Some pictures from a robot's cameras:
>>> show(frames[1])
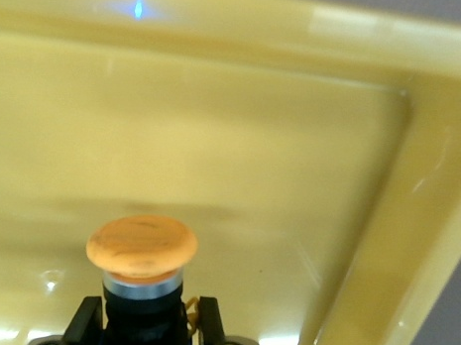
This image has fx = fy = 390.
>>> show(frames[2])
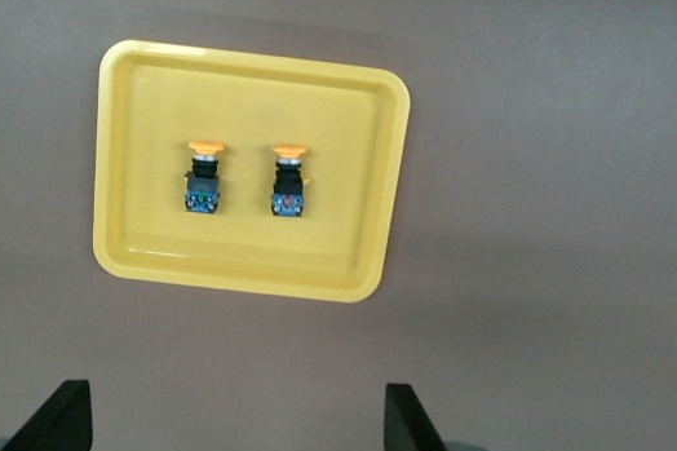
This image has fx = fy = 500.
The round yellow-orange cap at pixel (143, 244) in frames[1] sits 6 inches from the camera.
